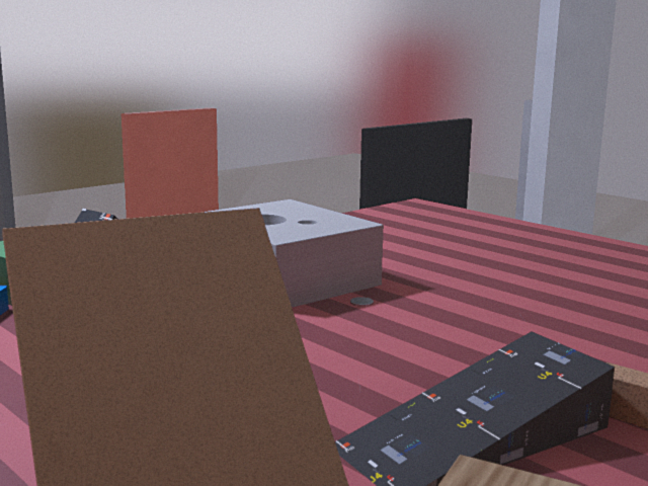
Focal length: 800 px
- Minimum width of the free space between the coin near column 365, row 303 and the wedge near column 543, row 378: 0.204 meters
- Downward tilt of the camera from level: 15°
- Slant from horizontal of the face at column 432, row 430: 14°
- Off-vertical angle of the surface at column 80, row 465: 47°
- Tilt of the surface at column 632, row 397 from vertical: 0°
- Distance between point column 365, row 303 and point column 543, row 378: 0.260 meters
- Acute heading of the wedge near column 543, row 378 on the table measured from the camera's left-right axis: 32°
